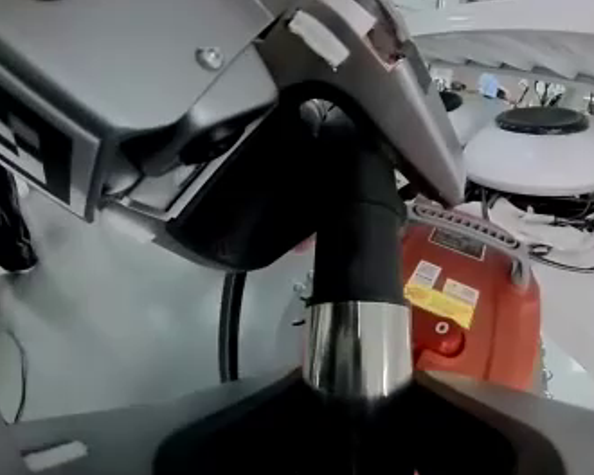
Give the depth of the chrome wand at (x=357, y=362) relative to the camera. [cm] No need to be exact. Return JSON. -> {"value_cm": 6}
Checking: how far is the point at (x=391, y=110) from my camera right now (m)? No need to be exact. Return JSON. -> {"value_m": 0.10}
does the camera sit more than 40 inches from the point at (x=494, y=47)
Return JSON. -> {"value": false}
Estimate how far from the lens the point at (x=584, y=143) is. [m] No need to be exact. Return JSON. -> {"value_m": 0.27}
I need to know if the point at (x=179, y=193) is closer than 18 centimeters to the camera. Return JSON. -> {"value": true}
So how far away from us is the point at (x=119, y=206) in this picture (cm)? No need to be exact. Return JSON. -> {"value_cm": 10}
